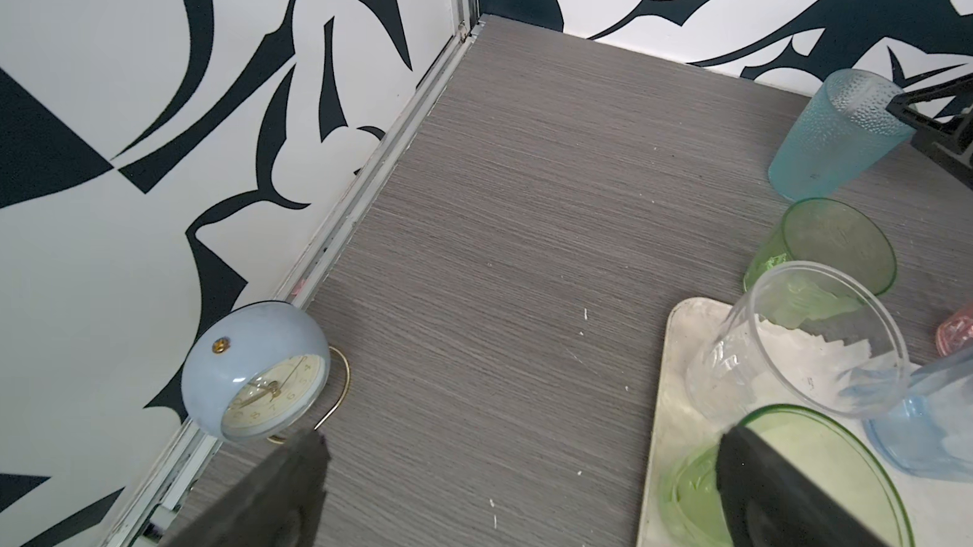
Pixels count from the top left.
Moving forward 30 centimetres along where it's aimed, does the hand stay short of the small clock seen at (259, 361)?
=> no
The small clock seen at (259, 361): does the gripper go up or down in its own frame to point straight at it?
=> down
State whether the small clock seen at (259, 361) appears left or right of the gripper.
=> left
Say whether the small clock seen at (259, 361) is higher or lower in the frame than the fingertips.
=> higher
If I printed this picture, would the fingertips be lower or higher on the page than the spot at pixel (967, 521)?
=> higher
